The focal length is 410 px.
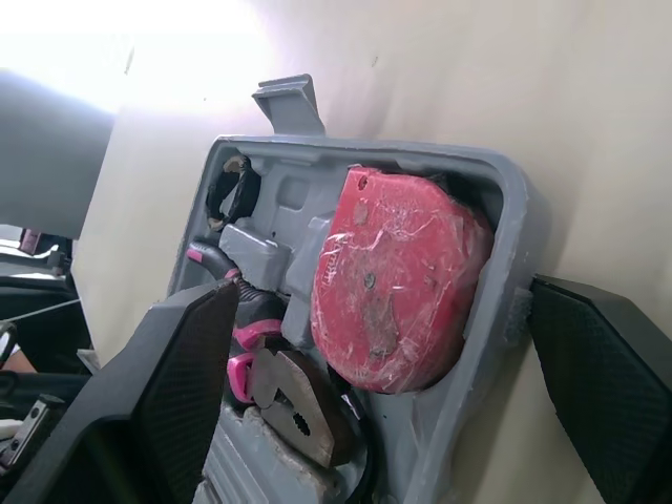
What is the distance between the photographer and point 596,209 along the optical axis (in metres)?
0.089

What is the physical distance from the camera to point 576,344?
0.075 meters

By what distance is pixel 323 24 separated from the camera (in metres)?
0.201

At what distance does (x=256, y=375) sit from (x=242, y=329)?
1.9 cm

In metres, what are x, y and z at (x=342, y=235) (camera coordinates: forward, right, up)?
(0.128, 0.002, 0.005)

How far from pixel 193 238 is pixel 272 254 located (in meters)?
0.087

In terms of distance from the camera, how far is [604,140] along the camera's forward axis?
3.58 inches

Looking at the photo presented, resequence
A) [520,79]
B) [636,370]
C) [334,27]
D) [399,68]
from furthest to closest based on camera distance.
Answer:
[334,27], [399,68], [520,79], [636,370]

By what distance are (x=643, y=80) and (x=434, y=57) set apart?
0.066 meters

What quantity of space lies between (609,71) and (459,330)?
68 millimetres

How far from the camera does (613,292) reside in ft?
0.272

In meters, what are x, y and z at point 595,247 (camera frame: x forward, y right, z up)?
(0.088, 0.056, 0.001)

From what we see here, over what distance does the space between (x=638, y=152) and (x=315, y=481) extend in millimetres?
120

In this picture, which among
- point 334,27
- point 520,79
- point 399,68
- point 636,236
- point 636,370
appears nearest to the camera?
point 636,370

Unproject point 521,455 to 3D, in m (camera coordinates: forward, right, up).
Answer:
(0.091, 0.041, -0.045)

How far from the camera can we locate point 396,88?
14.8 cm

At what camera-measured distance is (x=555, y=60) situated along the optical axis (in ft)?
0.337

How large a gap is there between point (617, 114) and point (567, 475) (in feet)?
0.256

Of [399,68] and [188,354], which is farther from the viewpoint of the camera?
[399,68]

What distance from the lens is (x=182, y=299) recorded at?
0.079m

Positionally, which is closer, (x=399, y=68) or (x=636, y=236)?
(x=636, y=236)

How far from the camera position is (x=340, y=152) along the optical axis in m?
0.139

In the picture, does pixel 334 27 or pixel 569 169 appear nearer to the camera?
pixel 569 169
